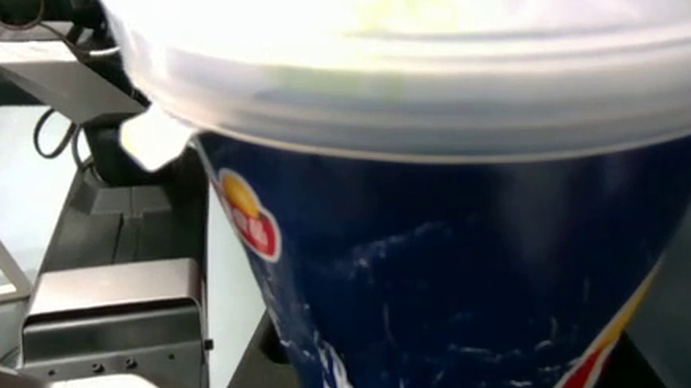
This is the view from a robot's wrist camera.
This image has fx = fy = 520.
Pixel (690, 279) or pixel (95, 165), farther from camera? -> pixel (95, 165)
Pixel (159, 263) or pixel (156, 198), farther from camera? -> pixel (156, 198)
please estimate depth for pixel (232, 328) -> 48 centimeters
